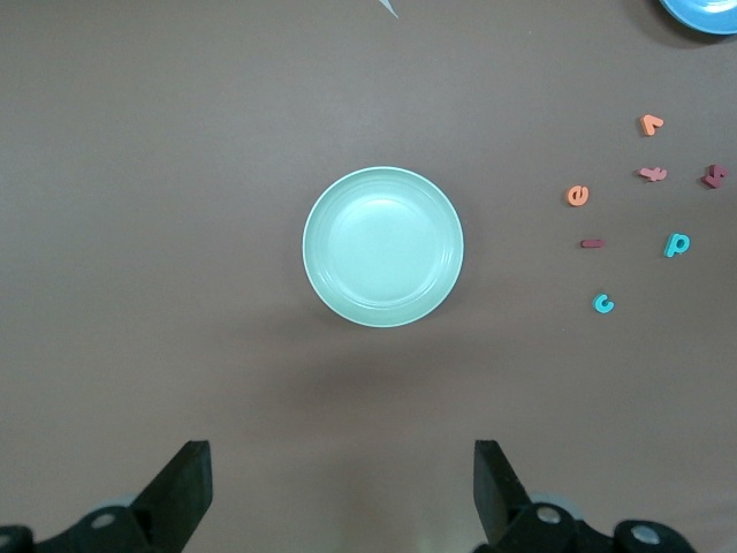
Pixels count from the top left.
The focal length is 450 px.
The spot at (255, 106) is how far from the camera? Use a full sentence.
The distance between the lens and the spot at (255, 106) is 0.537 metres.
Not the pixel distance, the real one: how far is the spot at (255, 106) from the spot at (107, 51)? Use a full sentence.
The estimated distance from the spot at (107, 51) to the spot at (255, 106) is 0.182 metres.
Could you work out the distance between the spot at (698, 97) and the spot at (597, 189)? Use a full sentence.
The segment joining the spot at (698, 97) and the spot at (597, 189) has a length of 0.163 metres.
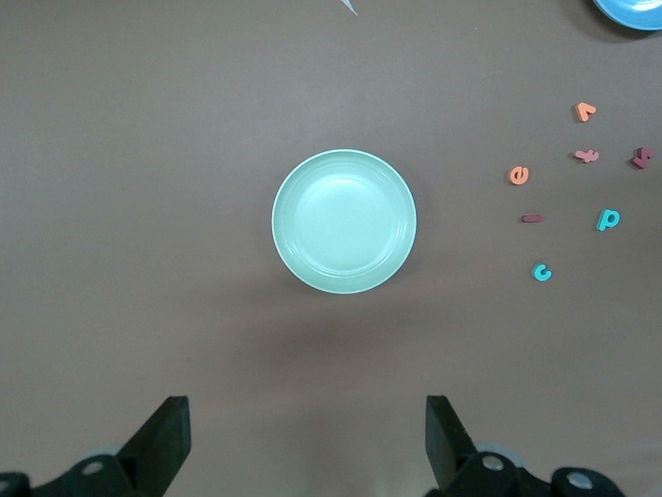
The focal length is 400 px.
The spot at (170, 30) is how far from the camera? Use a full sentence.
The distance between the lens and the spot at (170, 30) is 0.520 metres.
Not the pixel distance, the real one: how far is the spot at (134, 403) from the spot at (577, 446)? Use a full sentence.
The estimated distance from the spot at (577, 446) to the spot at (134, 403) is 0.708 metres.
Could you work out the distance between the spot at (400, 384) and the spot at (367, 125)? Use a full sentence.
The segment joining the spot at (400, 384) and the spot at (367, 125) has a length of 0.388 metres.
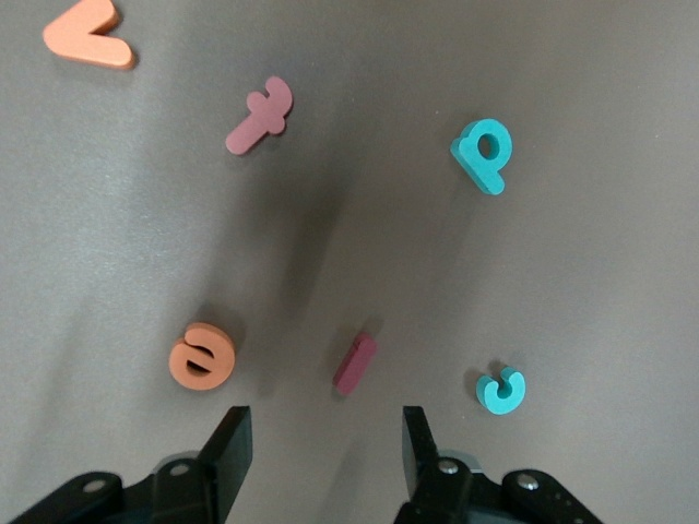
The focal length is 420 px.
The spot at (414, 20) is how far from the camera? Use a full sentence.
The distance between the lens and the spot at (414, 20) is 0.180 metres.
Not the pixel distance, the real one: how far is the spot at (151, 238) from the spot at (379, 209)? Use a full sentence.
The estimated distance from the spot at (379, 209) to the spot at (151, 238) is 0.095 metres.
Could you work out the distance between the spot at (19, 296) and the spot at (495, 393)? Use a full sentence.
The segment joining the spot at (19, 296) and the spot at (495, 393) has a length of 0.213 metres.
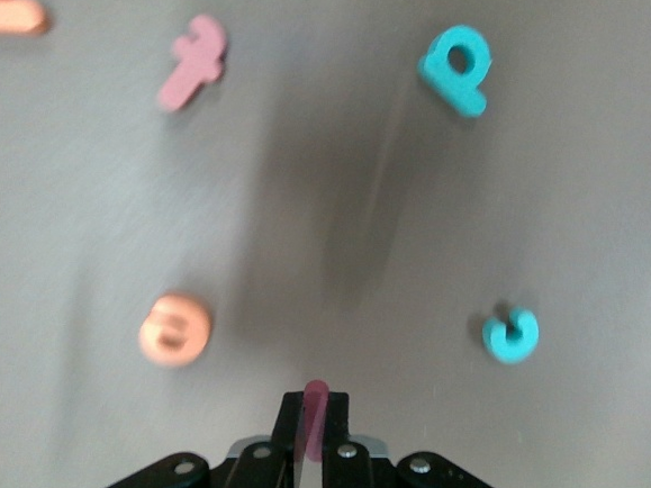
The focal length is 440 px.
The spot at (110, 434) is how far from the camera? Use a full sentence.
The distance between the lens and the spot at (110, 434) is 0.182 metres.
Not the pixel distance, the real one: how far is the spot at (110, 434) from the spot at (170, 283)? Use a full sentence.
The estimated distance from the spot at (170, 283) to the spot at (110, 434) is 0.070 metres.
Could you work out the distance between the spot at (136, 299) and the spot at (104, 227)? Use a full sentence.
The segment joining the spot at (136, 299) and the spot at (104, 227) has a length of 0.030 metres.
